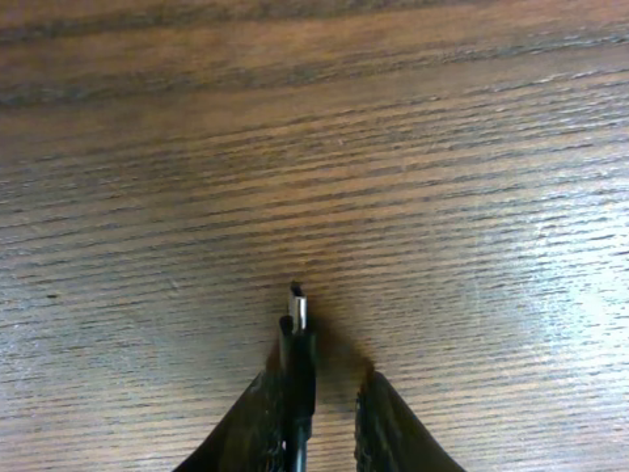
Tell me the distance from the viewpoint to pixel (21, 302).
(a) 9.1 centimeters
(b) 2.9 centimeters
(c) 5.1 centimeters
(a)
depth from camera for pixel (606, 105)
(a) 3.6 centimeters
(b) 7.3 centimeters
(b)
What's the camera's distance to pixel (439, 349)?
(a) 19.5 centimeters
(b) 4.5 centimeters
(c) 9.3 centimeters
(c)
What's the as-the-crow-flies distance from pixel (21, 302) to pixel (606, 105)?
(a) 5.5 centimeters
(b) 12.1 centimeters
(b)
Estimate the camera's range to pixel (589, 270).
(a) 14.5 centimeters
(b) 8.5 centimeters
(b)
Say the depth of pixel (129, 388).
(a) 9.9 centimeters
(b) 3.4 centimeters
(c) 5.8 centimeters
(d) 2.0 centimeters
(a)
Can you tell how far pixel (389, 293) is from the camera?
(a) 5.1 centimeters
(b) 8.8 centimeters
(b)
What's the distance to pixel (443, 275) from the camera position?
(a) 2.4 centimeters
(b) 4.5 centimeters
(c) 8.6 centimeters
(c)
